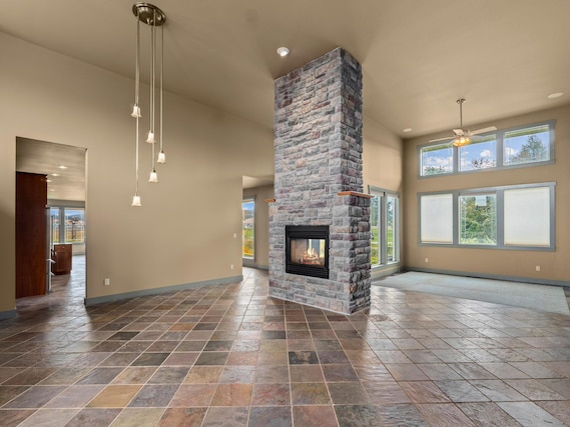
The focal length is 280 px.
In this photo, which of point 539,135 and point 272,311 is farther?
point 539,135

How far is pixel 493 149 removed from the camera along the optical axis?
6962mm

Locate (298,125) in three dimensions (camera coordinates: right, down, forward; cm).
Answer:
(21, -144, 457)

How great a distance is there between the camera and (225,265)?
6223 mm

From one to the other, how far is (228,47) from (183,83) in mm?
1474

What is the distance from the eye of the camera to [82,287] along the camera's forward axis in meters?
5.85

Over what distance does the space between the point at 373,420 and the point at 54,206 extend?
15196mm

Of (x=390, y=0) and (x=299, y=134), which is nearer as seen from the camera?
(x=390, y=0)

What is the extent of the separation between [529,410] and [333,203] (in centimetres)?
282

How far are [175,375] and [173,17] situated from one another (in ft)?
13.0

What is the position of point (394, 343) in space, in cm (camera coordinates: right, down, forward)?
(118, 141, 301)

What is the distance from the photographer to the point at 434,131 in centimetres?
775

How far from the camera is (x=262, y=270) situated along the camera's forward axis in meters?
8.07

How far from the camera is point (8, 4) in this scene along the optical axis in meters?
3.26

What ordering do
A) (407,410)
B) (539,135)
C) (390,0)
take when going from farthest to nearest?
(539,135) → (390,0) → (407,410)

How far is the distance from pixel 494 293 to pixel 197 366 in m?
5.59

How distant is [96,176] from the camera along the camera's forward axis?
4562 mm

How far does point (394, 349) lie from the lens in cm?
286

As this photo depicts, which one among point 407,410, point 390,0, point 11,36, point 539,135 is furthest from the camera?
point 539,135

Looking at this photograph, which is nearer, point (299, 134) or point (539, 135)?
point (299, 134)

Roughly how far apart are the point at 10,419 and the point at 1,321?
8.79ft

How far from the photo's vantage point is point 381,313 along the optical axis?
4031mm

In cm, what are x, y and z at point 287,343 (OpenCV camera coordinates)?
(2, 140, 300)
